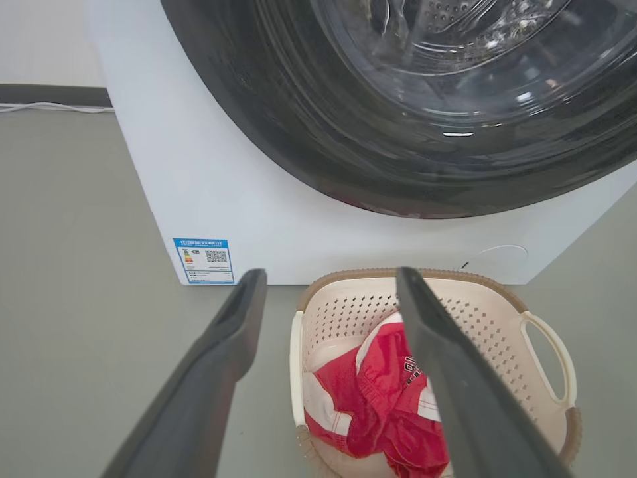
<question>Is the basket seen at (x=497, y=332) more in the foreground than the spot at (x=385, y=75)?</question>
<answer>No.</answer>
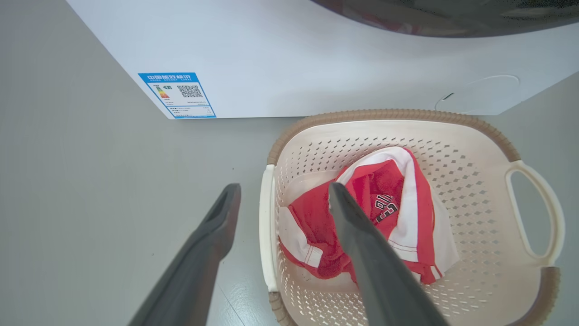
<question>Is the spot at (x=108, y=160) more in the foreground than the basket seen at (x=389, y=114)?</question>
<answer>No.</answer>
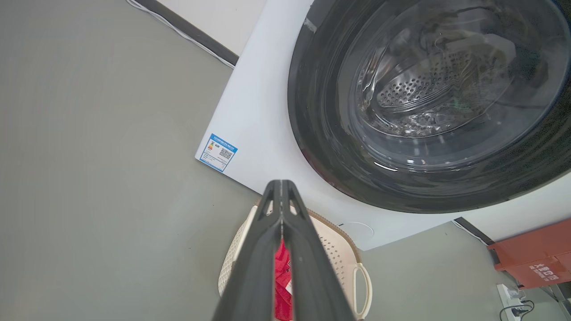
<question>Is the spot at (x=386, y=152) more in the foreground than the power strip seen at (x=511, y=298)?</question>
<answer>Yes.</answer>
